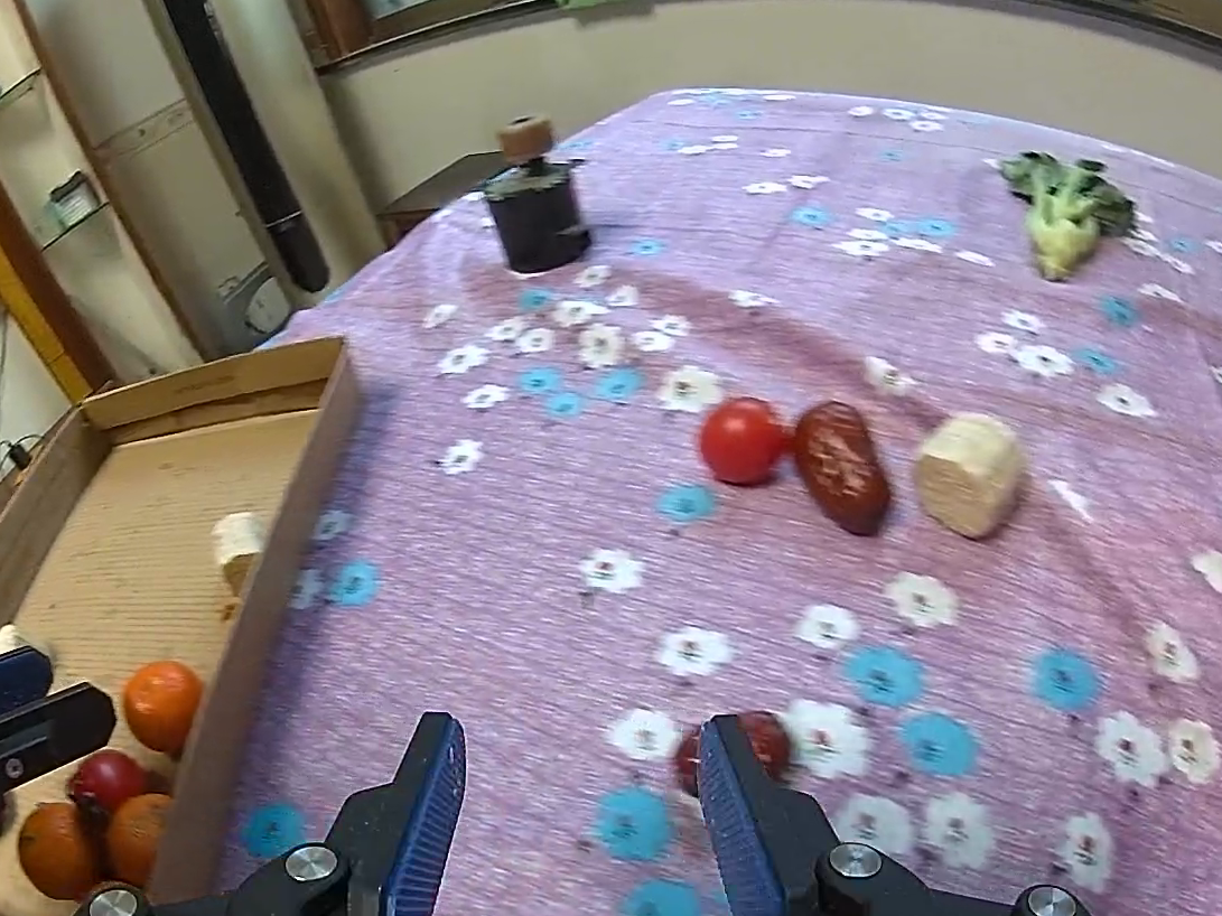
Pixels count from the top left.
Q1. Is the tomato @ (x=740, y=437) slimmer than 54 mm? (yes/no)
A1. yes

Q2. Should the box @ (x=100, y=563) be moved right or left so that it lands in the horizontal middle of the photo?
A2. right

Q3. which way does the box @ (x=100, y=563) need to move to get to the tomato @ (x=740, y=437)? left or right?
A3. right

